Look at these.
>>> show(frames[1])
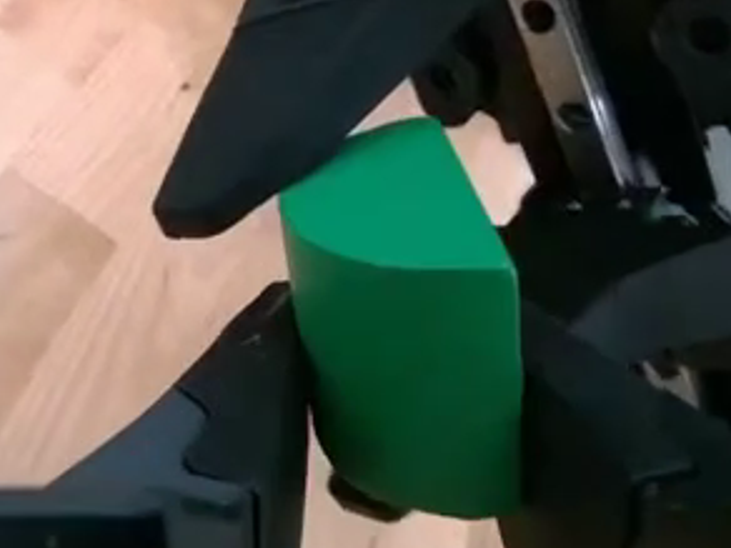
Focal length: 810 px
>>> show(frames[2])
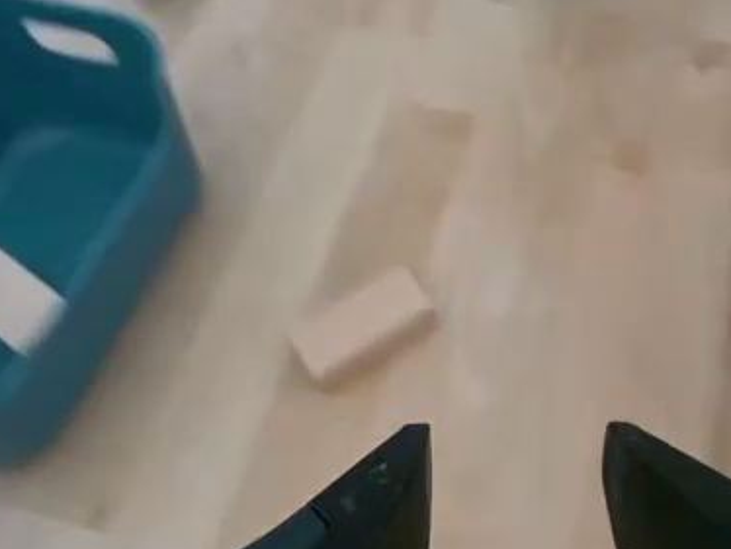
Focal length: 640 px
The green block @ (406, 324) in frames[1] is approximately 0.023 meters in width.
